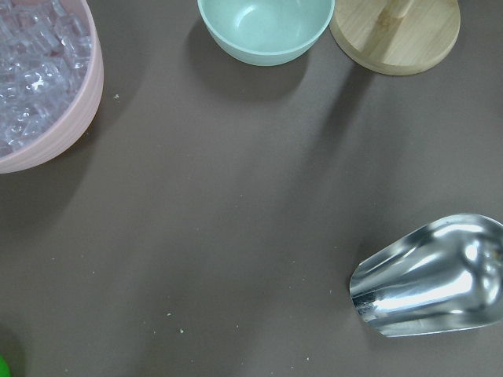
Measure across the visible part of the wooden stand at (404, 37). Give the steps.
Real span: about 13.7 cm
Opposite edges: (334, 37), (457, 37)
Apparent span = 457 - 334 = 123 px
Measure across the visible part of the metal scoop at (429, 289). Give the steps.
Real span: about 9.5 cm
Opposite edges: (422, 226), (435, 333)
Apparent span = sqrt((435 - 422)^2 + (333 - 226)^2) = 108 px
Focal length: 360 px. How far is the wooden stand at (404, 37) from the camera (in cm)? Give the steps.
Distance = focal length * real span / apparent span = 360 * 13.7 / 123 = 40.1 cm
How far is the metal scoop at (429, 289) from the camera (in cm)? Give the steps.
Distance = focal length * real span / apparent span = 360 * 9.5 / 108 = 31.7 cm
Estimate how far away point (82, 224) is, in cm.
35.6
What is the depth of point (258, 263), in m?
0.35
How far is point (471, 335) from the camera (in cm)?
34.1
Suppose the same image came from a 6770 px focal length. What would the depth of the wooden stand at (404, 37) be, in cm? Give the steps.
Distance = focal length * real span / apparent span = 6770 * 13.7 / 123 = 754.1 cm
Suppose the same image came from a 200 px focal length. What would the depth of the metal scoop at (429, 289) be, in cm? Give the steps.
Distance = focal length * real span / apparent span = 200 * 9.5 / 108 = 17.6 cm
